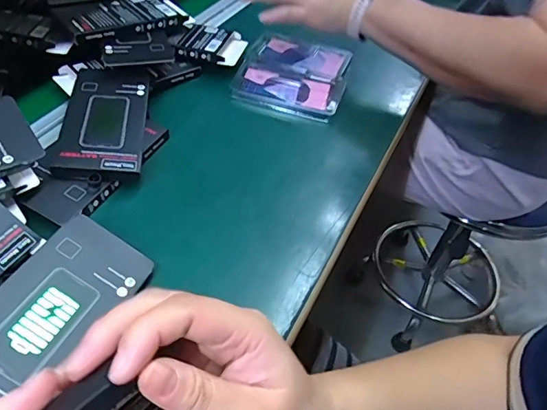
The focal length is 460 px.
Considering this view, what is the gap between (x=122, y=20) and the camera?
0.528 metres

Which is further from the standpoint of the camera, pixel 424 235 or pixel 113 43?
pixel 424 235

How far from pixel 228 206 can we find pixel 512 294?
3.185 ft

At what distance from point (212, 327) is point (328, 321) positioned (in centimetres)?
112.2

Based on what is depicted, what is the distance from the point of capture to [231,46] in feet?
1.987

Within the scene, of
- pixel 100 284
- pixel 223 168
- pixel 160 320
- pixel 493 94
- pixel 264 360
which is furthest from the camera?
pixel 493 94

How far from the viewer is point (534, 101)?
20.11 inches

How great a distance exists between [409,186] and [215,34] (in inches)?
16.28

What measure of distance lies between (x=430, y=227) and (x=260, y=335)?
1117mm

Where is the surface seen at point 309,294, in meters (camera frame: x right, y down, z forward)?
(0.029, 0.073, 0.380)

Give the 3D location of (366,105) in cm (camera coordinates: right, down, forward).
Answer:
(12.0, -12.9, 60.5)

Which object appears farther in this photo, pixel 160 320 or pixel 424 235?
pixel 424 235

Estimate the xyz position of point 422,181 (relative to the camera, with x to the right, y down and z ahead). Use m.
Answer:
(0.245, -0.038, 0.776)

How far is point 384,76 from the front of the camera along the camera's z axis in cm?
59.0

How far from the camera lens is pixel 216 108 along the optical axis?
0.532 meters

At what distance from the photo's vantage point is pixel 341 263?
49.15 inches

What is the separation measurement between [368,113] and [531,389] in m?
0.381

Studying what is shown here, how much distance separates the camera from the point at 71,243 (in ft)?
1.139

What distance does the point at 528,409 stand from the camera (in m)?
0.315

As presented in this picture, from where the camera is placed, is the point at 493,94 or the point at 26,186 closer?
the point at 26,186

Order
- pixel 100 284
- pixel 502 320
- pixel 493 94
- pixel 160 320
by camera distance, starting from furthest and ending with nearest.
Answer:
pixel 502 320 > pixel 493 94 > pixel 100 284 > pixel 160 320

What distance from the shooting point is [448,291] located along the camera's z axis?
3.818 ft

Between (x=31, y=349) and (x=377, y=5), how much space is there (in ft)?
1.626
